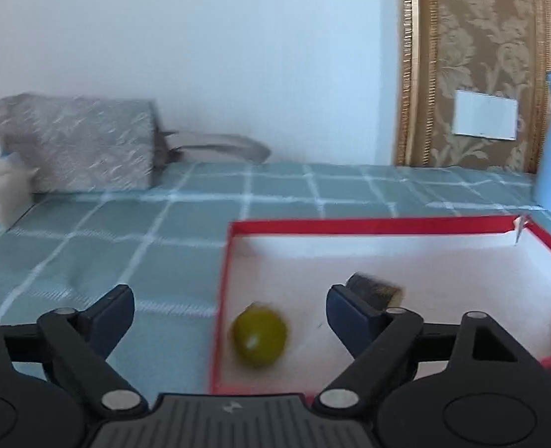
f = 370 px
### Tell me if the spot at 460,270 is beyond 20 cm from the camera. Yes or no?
yes

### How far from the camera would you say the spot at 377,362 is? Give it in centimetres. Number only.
7.7

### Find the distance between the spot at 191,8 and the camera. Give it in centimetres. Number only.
63.5

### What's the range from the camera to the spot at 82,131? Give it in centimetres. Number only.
42.4

